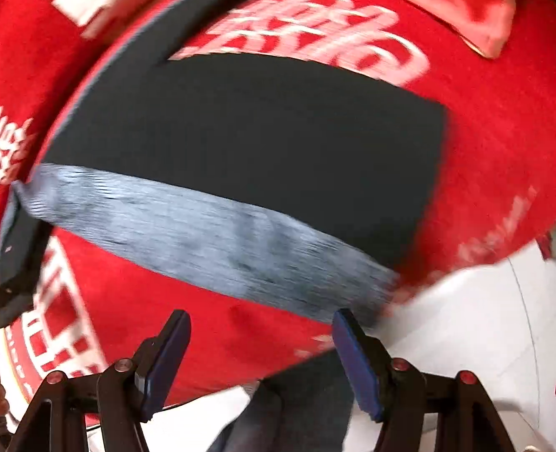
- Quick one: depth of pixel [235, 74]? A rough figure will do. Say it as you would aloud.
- six inches
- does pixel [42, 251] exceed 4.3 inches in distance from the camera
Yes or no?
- yes
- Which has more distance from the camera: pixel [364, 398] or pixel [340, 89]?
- pixel [340, 89]
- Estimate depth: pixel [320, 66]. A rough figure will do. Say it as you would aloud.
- six inches
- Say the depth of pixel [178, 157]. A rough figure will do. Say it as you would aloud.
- seven inches
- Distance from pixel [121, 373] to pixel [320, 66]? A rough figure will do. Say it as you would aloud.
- seven inches
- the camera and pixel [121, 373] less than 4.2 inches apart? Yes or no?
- yes
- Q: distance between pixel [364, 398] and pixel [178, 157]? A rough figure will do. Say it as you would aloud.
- seven inches
